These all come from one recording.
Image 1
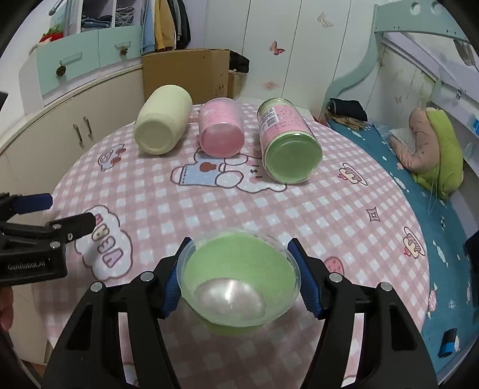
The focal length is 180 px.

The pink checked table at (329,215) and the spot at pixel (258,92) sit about 62 inches from each other.
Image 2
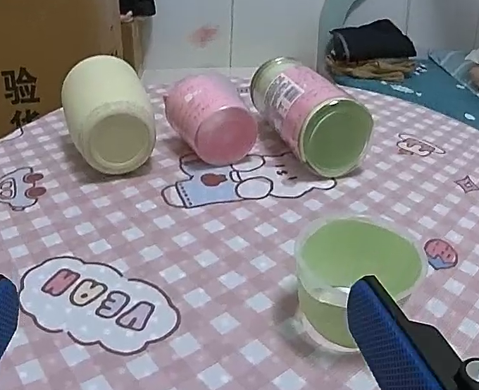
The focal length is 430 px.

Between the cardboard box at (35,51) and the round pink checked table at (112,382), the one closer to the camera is the round pink checked table.
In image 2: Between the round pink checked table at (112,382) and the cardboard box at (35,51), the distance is 40 inches.
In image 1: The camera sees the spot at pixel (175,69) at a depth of 30 inches.
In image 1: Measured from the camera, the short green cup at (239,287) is 5 inches away.
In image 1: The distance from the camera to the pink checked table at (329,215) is 7 inches.
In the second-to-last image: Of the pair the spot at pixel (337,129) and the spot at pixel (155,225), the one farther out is the spot at pixel (337,129).
